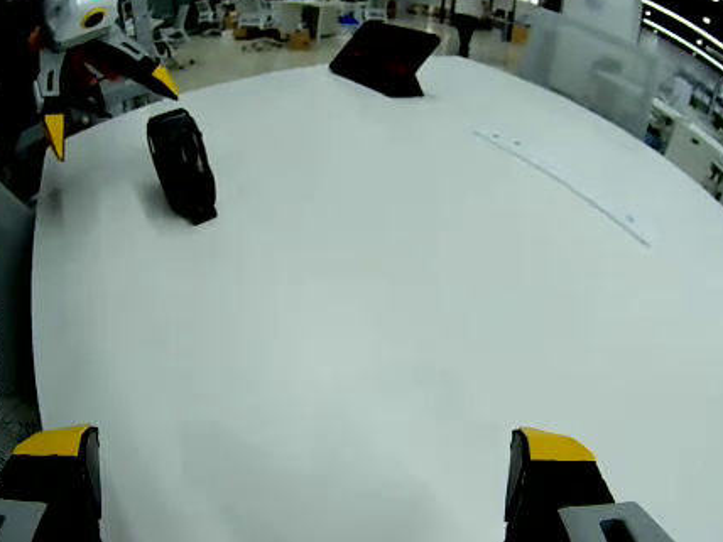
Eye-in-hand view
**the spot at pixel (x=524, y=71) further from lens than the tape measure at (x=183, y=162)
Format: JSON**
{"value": true}

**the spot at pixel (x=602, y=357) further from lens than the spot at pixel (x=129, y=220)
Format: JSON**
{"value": false}

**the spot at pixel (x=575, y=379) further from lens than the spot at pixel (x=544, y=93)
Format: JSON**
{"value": false}

